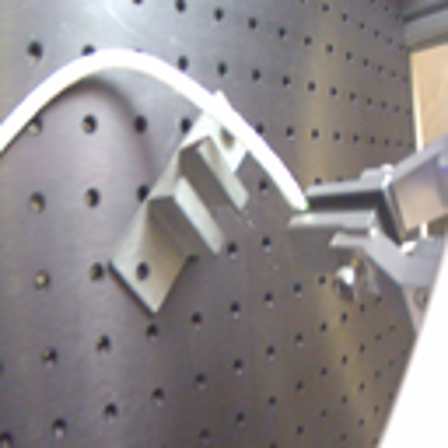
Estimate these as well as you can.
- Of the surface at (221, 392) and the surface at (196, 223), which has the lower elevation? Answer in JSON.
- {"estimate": "surface at (221, 392)"}
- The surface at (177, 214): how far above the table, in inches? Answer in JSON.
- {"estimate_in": 0.9}
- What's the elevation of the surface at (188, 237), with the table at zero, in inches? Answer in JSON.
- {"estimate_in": 0.7}
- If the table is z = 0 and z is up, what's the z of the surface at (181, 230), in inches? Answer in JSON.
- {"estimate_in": 0.6}
